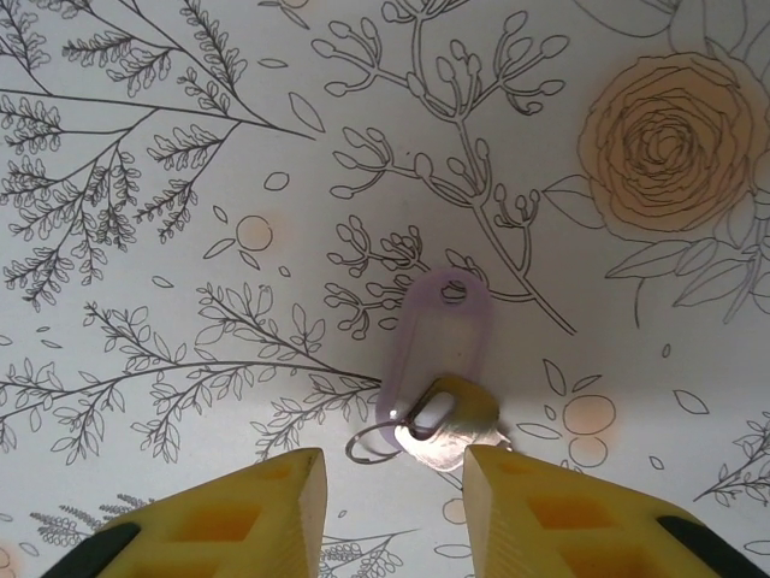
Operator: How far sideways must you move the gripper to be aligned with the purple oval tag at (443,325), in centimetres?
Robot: Right: 1.2 cm
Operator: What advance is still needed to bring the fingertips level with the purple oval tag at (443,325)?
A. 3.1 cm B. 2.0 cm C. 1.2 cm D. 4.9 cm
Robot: A. 3.1 cm
